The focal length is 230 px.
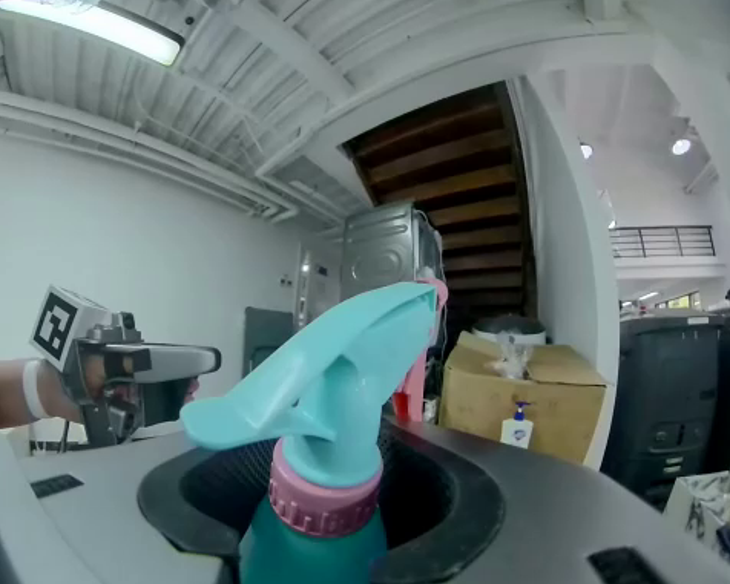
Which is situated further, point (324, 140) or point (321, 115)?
point (324, 140)

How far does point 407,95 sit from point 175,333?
2.550m

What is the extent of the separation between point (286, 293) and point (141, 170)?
2051 millimetres

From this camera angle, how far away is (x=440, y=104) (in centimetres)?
139.8

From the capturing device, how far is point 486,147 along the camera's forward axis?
1.445 meters

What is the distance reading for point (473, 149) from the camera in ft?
4.903

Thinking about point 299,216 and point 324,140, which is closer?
point 324,140

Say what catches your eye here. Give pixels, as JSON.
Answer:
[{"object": "teal spray bottle", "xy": [309, 552]}]

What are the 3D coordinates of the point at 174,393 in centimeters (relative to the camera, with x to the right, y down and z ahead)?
(-19.1, 10.4, 17.6)

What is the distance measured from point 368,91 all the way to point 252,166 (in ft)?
4.550

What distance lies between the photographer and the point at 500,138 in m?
1.386

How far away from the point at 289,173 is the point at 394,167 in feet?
3.517

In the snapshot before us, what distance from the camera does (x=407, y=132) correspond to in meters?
1.544

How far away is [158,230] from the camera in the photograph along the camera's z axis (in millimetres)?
1555

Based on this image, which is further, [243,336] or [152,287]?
[243,336]

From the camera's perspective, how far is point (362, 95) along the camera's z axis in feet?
3.916

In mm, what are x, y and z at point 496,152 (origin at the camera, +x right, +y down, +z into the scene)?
(974, -1006, 1468)

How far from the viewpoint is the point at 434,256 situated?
147.6 centimetres
